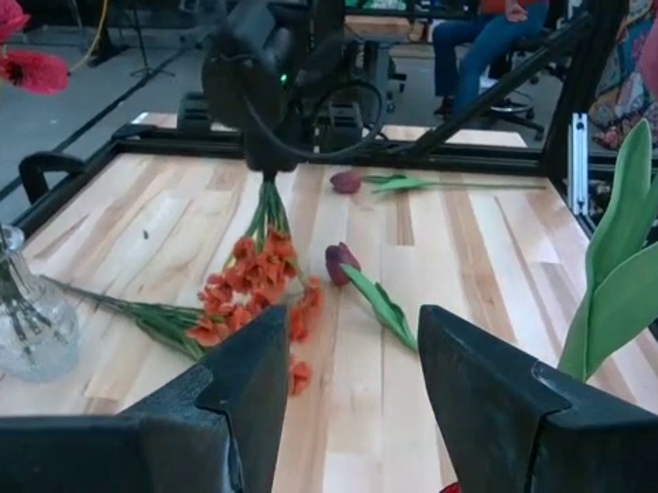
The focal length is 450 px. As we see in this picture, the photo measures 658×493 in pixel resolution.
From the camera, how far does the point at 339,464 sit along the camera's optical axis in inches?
13.21

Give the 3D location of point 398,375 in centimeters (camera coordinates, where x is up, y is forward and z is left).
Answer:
(-11.8, 40.5, -6.3)

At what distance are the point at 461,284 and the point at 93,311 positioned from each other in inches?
15.79

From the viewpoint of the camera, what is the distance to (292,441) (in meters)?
0.35

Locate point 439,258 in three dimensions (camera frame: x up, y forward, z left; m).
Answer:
(-0.014, 0.550, -0.135)

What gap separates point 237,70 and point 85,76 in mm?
4236

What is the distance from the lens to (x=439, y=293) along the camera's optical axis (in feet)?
1.63

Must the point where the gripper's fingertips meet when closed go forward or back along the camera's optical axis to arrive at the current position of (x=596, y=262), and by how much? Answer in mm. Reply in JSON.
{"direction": "forward", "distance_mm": 38}

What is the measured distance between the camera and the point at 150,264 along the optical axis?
1.701 feet

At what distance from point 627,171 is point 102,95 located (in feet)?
12.89

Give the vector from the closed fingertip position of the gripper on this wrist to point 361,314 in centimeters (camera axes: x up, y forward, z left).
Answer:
(-5.1, 35.7, -2.7)

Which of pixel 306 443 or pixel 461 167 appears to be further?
pixel 461 167

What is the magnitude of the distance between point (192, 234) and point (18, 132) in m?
3.02

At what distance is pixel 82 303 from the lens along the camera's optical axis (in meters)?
0.46

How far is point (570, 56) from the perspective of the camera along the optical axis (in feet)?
2.08

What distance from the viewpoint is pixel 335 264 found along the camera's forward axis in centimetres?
48.7

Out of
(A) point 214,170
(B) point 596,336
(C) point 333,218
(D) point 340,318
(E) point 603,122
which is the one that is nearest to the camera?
(B) point 596,336

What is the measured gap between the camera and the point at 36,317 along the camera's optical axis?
352 mm

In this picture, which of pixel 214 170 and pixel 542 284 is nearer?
pixel 542 284

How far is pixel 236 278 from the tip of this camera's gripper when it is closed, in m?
0.27

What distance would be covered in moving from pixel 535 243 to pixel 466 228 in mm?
87

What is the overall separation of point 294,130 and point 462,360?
1.055 ft

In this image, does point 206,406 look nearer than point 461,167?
Yes

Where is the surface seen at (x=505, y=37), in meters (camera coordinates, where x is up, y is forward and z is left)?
(1.153, 2.480, -0.969)

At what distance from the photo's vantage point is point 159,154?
75.4 cm

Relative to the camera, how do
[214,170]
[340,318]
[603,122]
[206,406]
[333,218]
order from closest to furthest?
1. [206,406]
2. [340,318]
3. [333,218]
4. [214,170]
5. [603,122]

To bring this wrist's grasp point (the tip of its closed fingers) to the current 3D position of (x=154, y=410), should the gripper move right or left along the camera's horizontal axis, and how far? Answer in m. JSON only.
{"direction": "left", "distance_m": 0.030}
